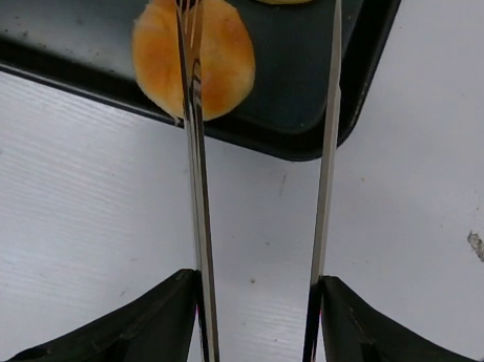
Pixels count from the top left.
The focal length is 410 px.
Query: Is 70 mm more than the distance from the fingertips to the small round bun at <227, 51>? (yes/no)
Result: no
